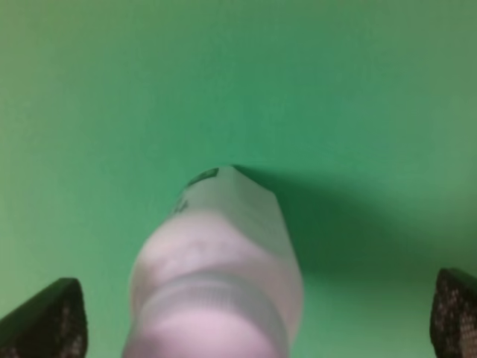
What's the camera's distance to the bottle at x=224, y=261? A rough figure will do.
About 0.12 m
